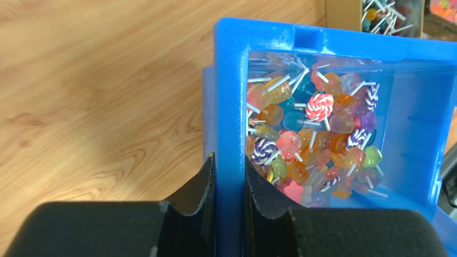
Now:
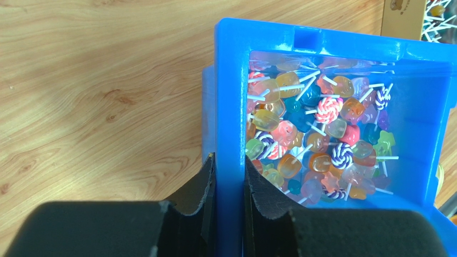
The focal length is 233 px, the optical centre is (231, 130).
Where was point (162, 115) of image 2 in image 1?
[83, 132]
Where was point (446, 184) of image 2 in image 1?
hidden
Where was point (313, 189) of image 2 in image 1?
hidden
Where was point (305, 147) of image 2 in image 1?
hidden
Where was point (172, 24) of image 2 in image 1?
[72, 36]
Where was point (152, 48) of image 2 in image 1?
[55, 64]
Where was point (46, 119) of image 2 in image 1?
out of view
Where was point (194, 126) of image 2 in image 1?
[122, 138]
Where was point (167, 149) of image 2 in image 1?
[97, 164]
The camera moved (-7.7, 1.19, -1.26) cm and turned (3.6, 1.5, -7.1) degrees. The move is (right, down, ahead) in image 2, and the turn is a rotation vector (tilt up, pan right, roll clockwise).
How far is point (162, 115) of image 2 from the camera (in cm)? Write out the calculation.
In image 1: (83, 132)
Lens distortion: small
Corrected for the turn = (83, 132) rotated by (-3.6, -1.5, 7.1) degrees = (74, 128)
Parallax in x = 74 − 162 = -88 px
Pixels from centre = 74 − 231 = -157 px
Depth = (focal length × move right − pixels from centre × move ahead) / parallax = (233 × (-7.7) − (-157) × (-1.26)) / (-88) = (-1794.1 − 197.82) / (-88) = -1991.92 / (-88) = 22.6 cm
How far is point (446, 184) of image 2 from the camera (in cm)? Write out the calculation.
In image 1: hidden, so can't triangulate
Depth by eye ≈ 47.1 cm
